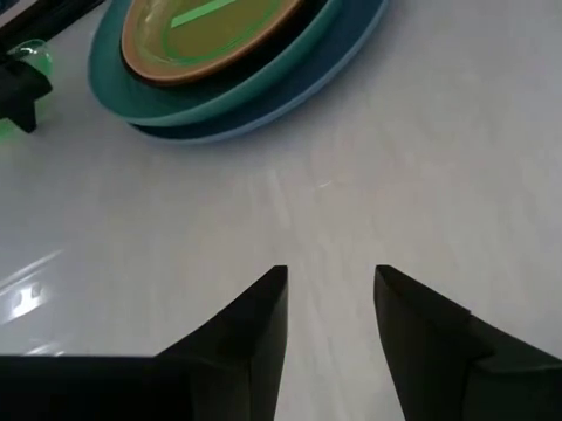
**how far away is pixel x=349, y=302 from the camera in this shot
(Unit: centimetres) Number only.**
20.0

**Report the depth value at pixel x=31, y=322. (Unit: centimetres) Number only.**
30.3

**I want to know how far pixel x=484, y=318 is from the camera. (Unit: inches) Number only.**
6.7

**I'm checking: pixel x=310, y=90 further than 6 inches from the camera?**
yes

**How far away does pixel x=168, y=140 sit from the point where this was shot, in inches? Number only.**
11.1

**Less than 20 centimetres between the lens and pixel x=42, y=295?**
no

